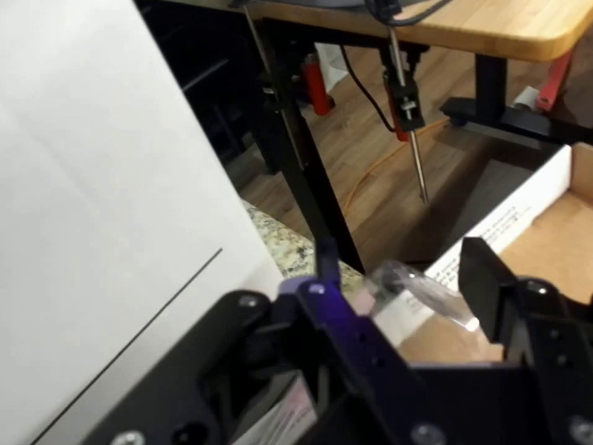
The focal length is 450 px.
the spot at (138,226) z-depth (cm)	16.3
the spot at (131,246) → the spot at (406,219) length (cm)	127.9
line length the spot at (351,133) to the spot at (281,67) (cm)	124.9
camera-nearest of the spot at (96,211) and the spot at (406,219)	spot at (96,211)
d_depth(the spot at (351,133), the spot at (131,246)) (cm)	157.0
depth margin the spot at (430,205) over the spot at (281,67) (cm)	86.6
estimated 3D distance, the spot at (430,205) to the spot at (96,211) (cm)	132.4
